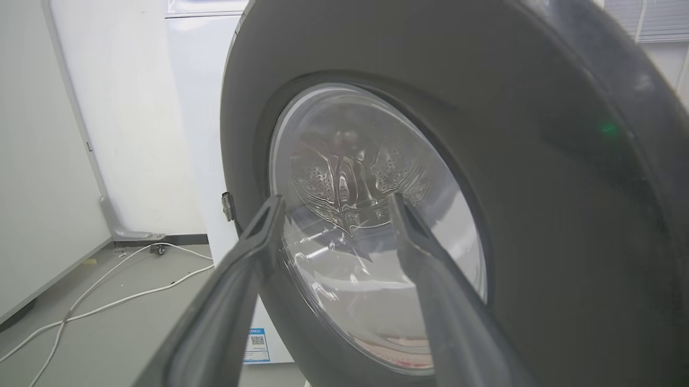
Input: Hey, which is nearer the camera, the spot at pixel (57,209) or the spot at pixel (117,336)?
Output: The spot at pixel (117,336).
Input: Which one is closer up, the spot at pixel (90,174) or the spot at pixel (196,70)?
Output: The spot at pixel (196,70).
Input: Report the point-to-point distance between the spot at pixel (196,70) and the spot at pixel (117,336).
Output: 818 mm.
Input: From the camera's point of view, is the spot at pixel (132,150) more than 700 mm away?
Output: Yes.
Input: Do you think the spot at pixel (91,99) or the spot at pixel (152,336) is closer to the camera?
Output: The spot at pixel (152,336).
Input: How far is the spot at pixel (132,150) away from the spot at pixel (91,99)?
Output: 223 mm.
